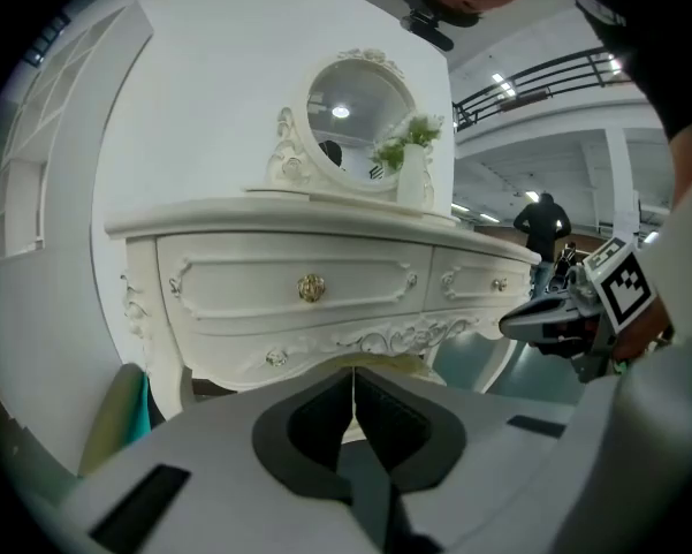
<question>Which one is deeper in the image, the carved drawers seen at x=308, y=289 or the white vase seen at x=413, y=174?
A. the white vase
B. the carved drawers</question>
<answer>A</answer>
